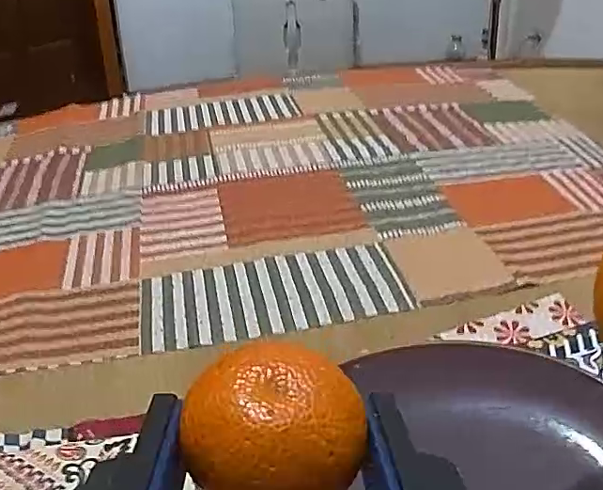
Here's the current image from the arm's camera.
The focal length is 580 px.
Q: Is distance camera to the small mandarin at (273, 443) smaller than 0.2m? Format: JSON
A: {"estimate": true}
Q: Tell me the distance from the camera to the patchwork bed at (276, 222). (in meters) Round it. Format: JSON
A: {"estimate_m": 0.74}
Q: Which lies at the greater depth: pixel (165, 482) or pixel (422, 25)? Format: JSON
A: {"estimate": "pixel (422, 25)"}
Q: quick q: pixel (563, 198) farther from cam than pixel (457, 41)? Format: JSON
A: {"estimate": false}
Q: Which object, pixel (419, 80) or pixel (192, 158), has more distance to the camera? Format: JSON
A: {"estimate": "pixel (419, 80)"}
